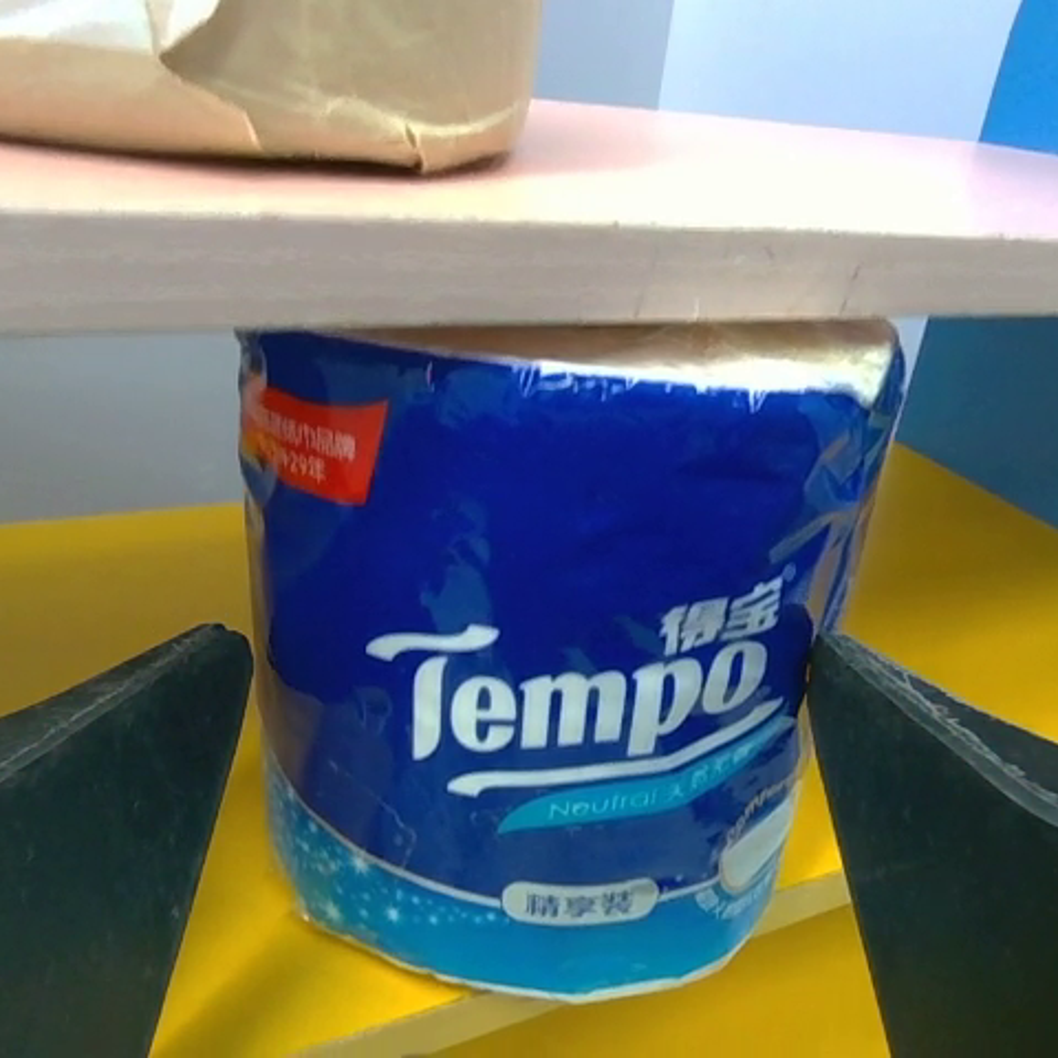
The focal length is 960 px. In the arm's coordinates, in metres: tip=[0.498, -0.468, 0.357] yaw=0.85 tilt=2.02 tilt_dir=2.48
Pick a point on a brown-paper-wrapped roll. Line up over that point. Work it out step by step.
Brown-paper-wrapped roll: at (386, 82)
Spot straight below the gripper: (521, 649)
Offset right in the picture: about -0.024 m
Offset up in the picture: about -0.006 m (measured parallel to the ground, though from here the point appears above the landing spot)
Picture right, in the arm's axes = (cos(yaw), sin(yaw)) = (cos(0.85), sin(0.85)) = (0.660, 0.751)
Picture up, in the arm's axes = (-sin(yaw), cos(yaw)) = (-0.751, 0.660)
Move = offset right * picture right + offset up * picture up = -0.024 * (0.660, 0.751) + (-0.006) * (-0.751, 0.660) = (-0.011, -0.022) m
Goal = tip + move = (0.498, -0.468) + (-0.011, -0.022) = (0.487, -0.490) m
Distance to move = sqrt((-0.011)^2 + (-0.022)^2) = 0.025 m
Lined up already (within 0.02 m)? 0.025 >= 0.02, so no
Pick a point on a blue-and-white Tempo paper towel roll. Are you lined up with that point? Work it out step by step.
Blue-and-white Tempo paper towel roll: at (563, 501)
Spot straight below the gripper: (521, 649)
Offset right in the picture: about 0.002 m
Offset up in the picture: about -0.024 m (measured parallel to the ground, though from here the point appears above the landing spot)
Picture right, in the arm's axes = (cos(yaw), sin(yaw)) = (cos(0.85), sin(0.85)) = (0.660, 0.751)
Picture up, in the arm's axes = (-sin(yaw), cos(yaw)) = (-0.751, 0.660)
Move = offset right * picture right + offset up * picture up = 0.002 * (0.660, 0.751) + (-0.024) * (-0.751, 0.660) = (0.019, -0.014) m
Goal = tip + move = (0.498, -0.468) + (0.019, -0.014) = (0.517, -0.482) m
Distance to move = sqrt(0.019^2 + (-0.014)^2) = 0.024 m
Lined up (within 0.02 m)? 0.024 >= 0.02, so no
